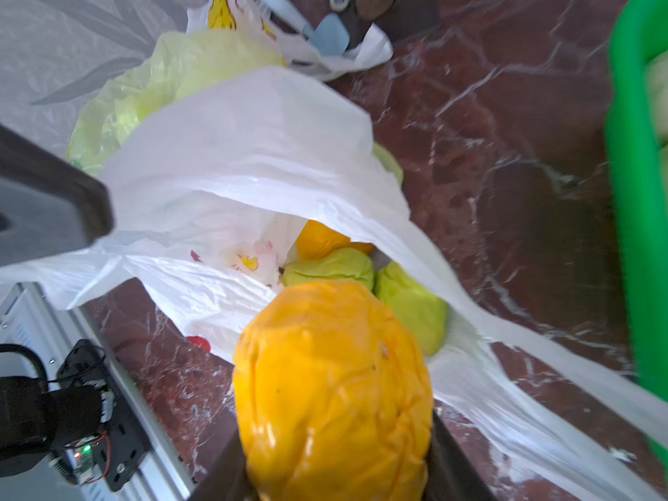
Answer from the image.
Input: Between the spot at (643, 251) and the spot at (16, 71), how much farther out is the latter?
Output: 23.1 centimetres
Input: Between the spot at (561, 207) and the spot at (144, 33), how much farther out is the latter?
Output: 20.9 centimetres
Input: Between the spot at (274, 430) and the spot at (653, 479), how much farther out is the latter?
Output: 14.8 centimetres
Input: Calculate the distance from the spot at (643, 251) to the spot at (653, 479).
Output: 17.8 centimetres
Input: How far does the camera sit from the spot at (498, 123)?
Output: 30.5 centimetres
